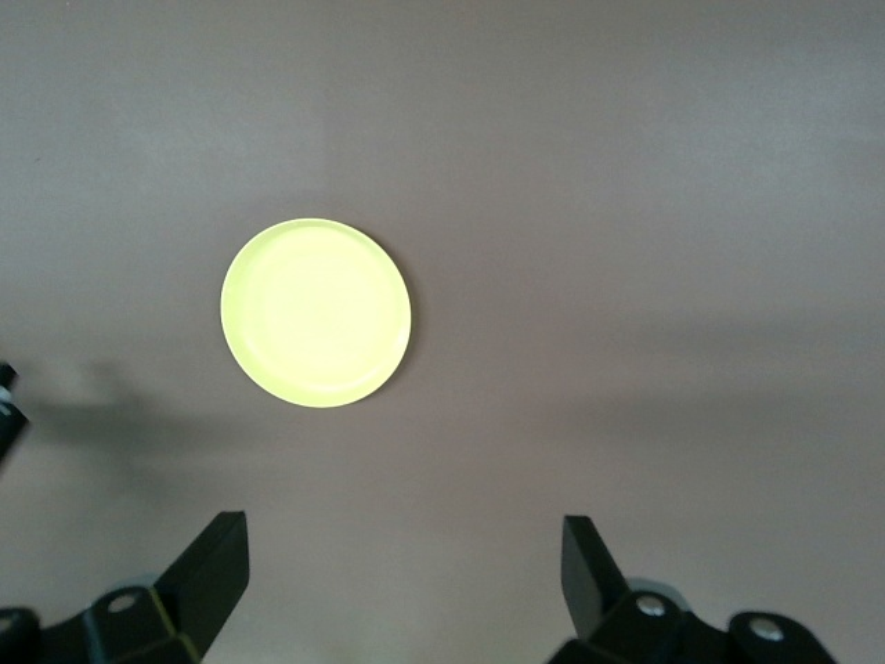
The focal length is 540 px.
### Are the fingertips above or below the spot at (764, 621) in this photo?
Above.

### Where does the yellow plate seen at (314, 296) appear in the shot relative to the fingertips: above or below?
Above.

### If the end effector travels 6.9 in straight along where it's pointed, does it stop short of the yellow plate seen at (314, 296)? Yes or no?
Yes.

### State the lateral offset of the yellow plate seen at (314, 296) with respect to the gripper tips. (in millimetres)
114 mm to the left.

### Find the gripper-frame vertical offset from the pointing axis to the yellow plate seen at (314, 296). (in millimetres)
54 mm up.

